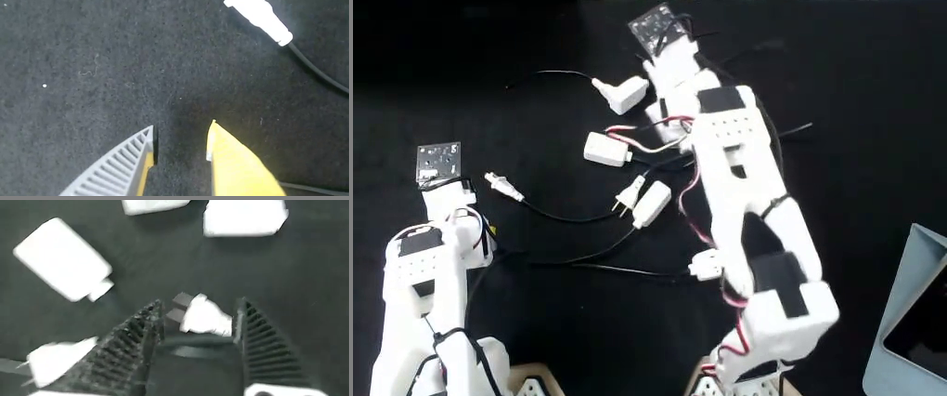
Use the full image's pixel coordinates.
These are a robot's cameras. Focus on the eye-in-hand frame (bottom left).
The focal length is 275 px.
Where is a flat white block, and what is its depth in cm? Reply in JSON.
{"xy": [63, 259], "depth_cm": 17.8}
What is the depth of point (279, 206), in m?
0.200
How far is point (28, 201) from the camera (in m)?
0.192
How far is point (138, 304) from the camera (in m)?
0.201
